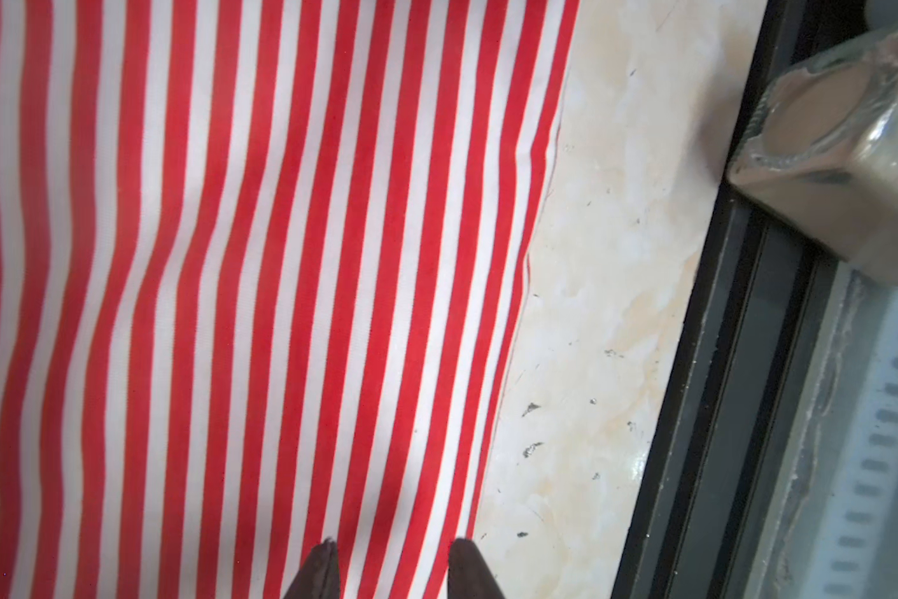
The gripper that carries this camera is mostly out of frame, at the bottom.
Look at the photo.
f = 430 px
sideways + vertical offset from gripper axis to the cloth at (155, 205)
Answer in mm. left 56 mm, up 66 mm
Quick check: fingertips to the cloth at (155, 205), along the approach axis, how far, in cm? 5 cm
